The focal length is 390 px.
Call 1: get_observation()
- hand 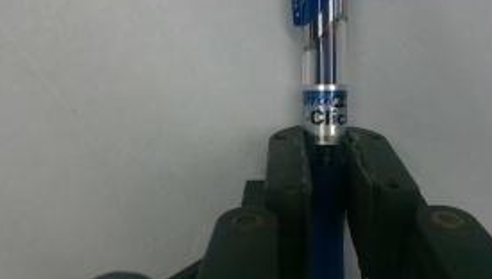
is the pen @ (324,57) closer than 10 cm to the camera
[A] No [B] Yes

[B]

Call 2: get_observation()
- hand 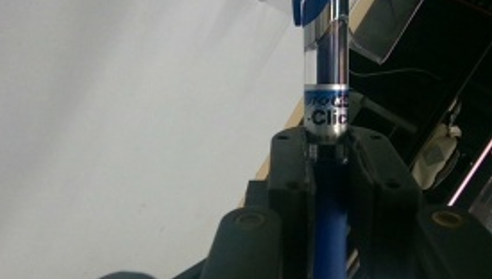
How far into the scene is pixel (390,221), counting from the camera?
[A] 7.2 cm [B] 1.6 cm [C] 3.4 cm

[A]

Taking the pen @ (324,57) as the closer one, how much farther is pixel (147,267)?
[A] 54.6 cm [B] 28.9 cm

[B]

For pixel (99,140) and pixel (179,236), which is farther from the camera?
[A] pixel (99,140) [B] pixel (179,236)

[B]

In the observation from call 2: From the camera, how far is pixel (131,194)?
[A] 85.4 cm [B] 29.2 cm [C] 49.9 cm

[B]

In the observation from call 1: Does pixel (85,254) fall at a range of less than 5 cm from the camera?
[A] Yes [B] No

[B]

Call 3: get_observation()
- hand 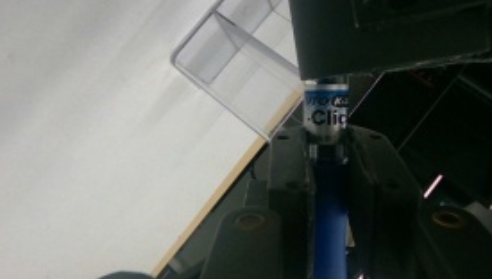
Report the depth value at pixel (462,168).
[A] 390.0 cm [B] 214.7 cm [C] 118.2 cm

[B]

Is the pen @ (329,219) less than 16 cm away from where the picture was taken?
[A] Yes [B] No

[A]

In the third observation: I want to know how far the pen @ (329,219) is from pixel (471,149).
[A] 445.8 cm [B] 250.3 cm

[B]

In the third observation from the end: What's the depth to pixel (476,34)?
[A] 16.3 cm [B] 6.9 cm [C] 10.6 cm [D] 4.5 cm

[C]

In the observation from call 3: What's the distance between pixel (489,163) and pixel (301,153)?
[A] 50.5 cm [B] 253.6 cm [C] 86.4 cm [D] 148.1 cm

[B]

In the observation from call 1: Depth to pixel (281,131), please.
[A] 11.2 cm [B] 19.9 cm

[A]

